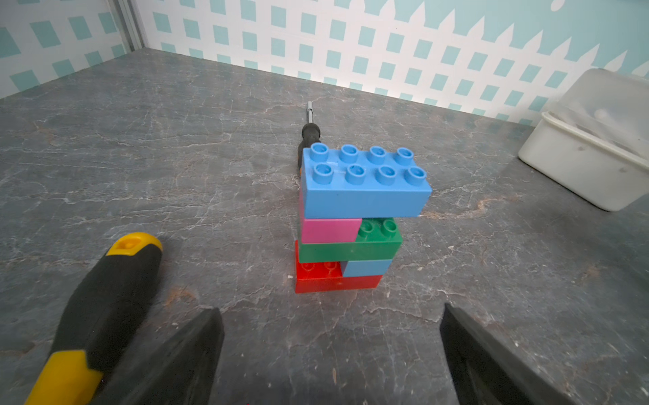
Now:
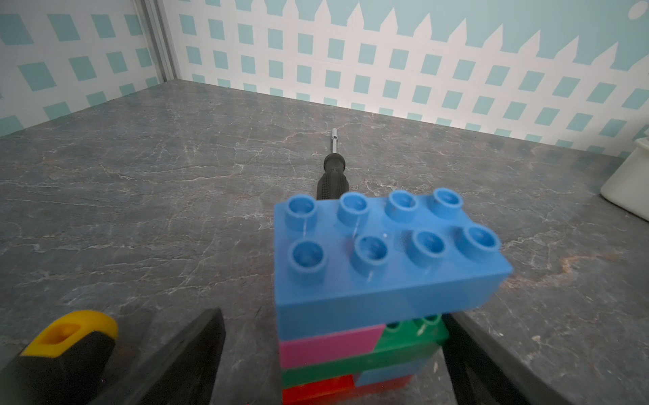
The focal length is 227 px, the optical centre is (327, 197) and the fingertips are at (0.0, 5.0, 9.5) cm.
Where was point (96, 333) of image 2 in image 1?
[152, 245]
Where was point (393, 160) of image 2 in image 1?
[361, 130]
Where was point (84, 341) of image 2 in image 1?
[146, 249]
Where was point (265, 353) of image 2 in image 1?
[268, 261]
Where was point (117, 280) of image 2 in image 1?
[145, 222]
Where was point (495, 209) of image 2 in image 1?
[438, 167]
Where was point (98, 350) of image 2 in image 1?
[155, 255]
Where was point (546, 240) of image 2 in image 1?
[470, 188]
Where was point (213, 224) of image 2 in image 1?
[213, 181]
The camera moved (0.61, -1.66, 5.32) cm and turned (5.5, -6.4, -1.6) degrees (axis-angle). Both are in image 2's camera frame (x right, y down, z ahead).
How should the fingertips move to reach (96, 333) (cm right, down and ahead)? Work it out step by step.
Same point in image 1: (152, 245)
Lens distortion: small
Without the rotation = (152, 245) rotated by (-5.5, 6.4, 1.6) degrees = (185, 259)
Parallax in x = 185 - 96 = 89 px
Pixels from centre = 185 - 327 = -142 px
Depth = (focal length × move right - pixels from centre × move ahead) / parallax = (227 × 0.61 - (-142) × 5.32) / 89 = (138.47 - (-755.44)) / 89 = 893.91 / 89 = 10.0 cm
Right of the camera ≈ -10.2 cm
Down from the camera ≈ 5.6 cm
Offset = (right, down, depth) - fingertips = (-10.2, 5.6, 10.0) - (0.0, 5.0, 9.5) = (-10.2, 0.6, 0.5) cm
Is that point where the fingertips would close? no
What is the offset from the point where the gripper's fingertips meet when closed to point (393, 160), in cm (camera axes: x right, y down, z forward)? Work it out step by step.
Same point in image 1: (361, 130)
Lens distortion: small
Without the rotation = (361, 130) rotated by (-5.5, 6.4, 1.6) degrees = (388, 153)
Parallax in y = 153 - 160 = -7 px, too small to triangulate
Estimated depth ≈ 31.0 cm
Right of the camera ≈ 9.1 cm
Down from the camera ≈ -4.8 cm
Offset = (right, down, depth) - fingertips = (9.1, -4.8, 31.0) - (0.0, 5.0, 9.5) = (9.1, -9.8, 21.5) cm
Is that point where the fingertips would close? no
